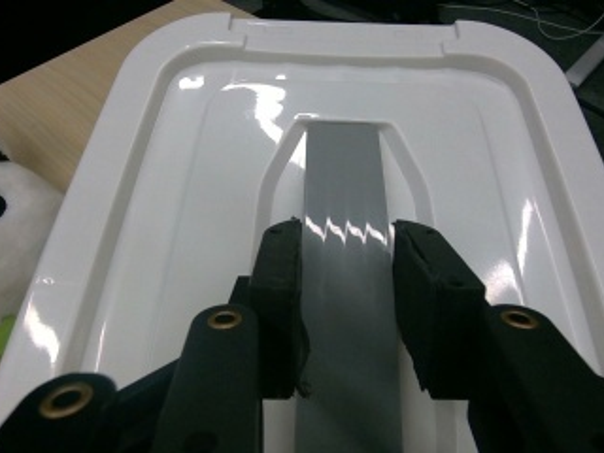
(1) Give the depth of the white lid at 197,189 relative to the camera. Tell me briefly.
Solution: The white lid at 197,189 sits 6.4 inches from the camera.
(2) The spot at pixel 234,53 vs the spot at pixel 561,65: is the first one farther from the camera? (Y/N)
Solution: N
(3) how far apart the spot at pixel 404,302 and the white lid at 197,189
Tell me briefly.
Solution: Going straight from the spot at pixel 404,302 to the white lid at 197,189 covers 3.9 inches.
